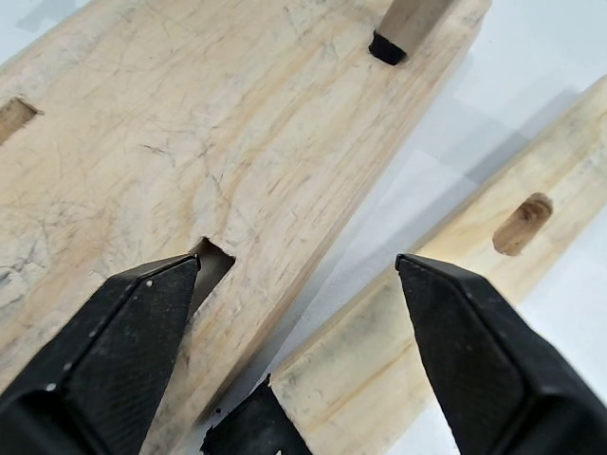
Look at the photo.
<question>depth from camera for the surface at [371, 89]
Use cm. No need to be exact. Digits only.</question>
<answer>12</answer>
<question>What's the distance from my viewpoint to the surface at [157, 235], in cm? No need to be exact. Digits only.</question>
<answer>10</answer>
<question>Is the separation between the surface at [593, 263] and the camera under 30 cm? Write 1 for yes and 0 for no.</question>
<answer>1</answer>
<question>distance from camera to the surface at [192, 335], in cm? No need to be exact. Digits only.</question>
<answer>9</answer>
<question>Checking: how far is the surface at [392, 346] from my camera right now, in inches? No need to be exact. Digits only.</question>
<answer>4</answer>
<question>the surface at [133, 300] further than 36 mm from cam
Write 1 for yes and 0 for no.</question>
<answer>1</answer>
